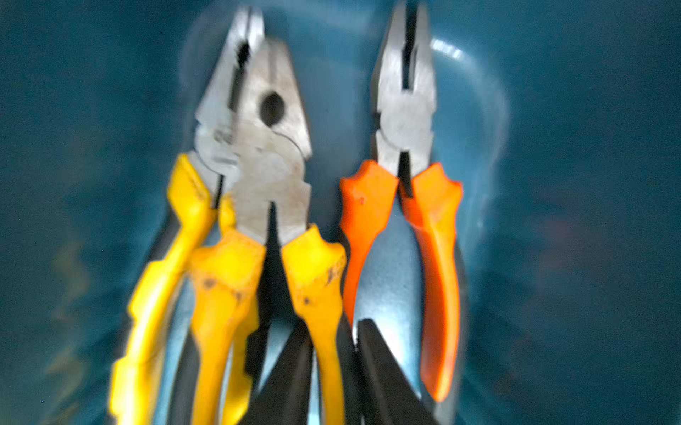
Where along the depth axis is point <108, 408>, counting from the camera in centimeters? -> Approx. 8.7 centimeters
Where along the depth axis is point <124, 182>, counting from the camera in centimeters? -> Approx. 7.9 centimeters
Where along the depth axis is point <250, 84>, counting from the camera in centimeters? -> Approx. 8.3 centimeters
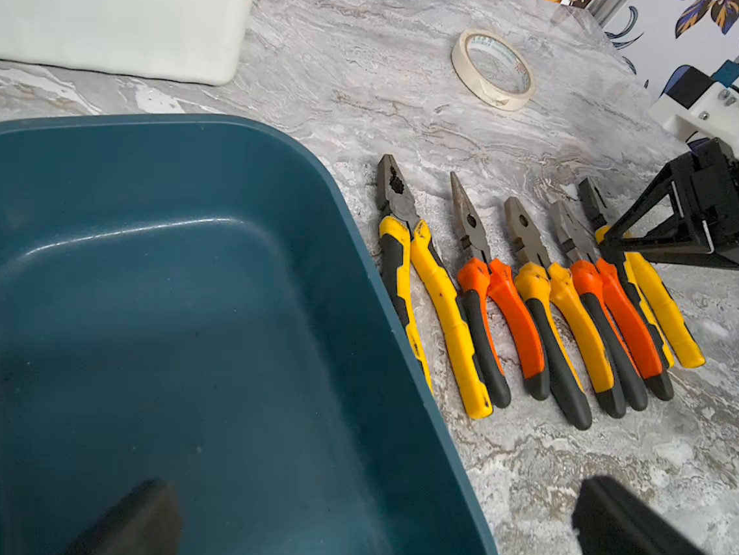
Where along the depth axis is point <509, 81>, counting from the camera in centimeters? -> Approx. 45.6 centimeters
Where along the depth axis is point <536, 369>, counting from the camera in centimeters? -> Approx. 27.9 centimeters
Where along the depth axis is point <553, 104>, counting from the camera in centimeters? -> Approx. 47.8 centimeters
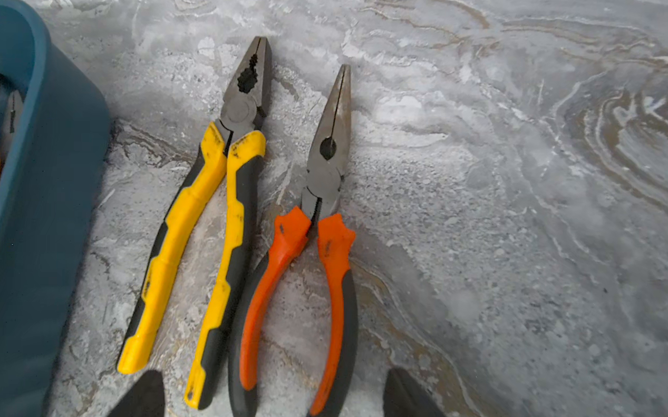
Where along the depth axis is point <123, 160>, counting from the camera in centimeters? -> Approx. 19.6 centimeters
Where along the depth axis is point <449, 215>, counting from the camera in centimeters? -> Approx. 17.5 centimeters
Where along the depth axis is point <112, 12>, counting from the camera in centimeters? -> Approx. 22.4 centimeters
